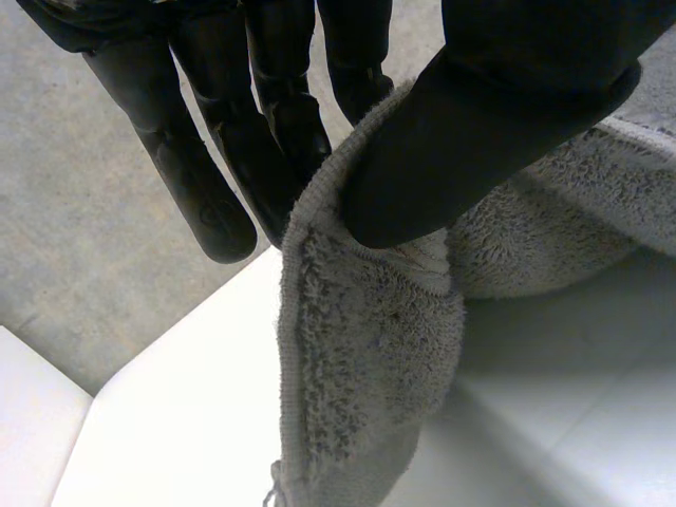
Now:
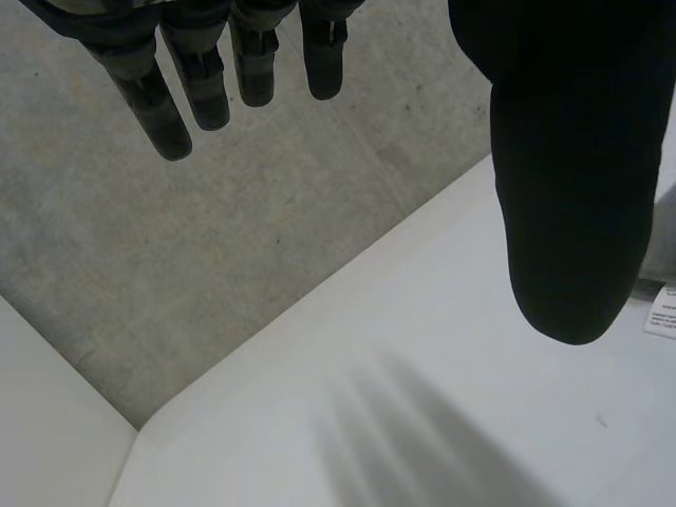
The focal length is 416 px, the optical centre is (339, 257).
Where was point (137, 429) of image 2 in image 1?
[93, 395]
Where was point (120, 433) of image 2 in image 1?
[74, 400]
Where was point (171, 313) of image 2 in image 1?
[122, 271]
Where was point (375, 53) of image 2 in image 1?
out of view
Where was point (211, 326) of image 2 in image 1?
[167, 284]
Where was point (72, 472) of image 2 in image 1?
[18, 442]
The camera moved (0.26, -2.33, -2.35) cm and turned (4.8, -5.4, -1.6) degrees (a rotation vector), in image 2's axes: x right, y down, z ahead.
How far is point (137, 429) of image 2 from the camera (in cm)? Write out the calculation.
Same point in image 1: (93, 395)
Lens distortion: small
Corrected for the turn = (93, 395) rotated by (-4.8, 5.4, 1.6) degrees = (133, 420)
Shift in y = 420 - 429 = -9 px, too small to triangulate
Depth by eye: about 65.3 cm
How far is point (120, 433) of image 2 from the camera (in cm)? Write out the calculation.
Same point in image 1: (74, 400)
Lens distortion: small
Corrected for the turn = (74, 400) rotated by (-4.8, 5.4, 1.6) degrees = (115, 424)
Shift in y = 424 - 433 = -9 px, too small to triangulate
Depth by eye: about 59.3 cm
